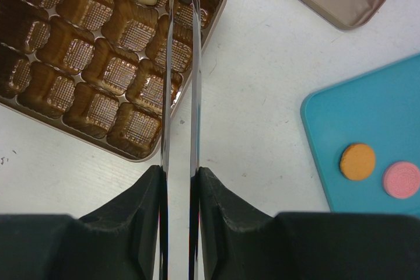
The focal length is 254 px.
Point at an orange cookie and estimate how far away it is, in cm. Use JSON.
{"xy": [358, 161], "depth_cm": 28.7}
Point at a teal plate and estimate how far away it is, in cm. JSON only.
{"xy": [347, 111], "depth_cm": 29.0}
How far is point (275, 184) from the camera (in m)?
0.295
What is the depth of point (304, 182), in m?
0.297
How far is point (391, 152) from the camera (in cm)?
29.8
